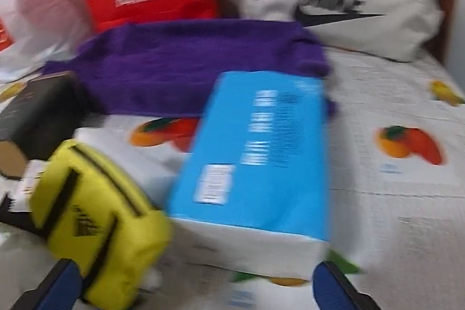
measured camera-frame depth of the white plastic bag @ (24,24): 37.2 cm
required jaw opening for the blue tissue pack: 8.5 cm
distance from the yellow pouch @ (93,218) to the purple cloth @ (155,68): 27.8 cm
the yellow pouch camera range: 15.8 cm
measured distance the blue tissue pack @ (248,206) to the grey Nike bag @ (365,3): 38.1 cm
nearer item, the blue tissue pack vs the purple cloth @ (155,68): The blue tissue pack
